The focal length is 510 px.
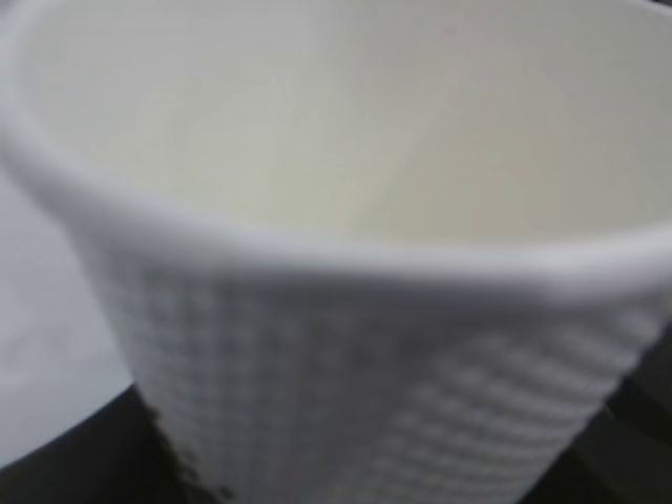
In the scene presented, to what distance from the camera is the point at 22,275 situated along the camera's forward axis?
43.3 centimetres
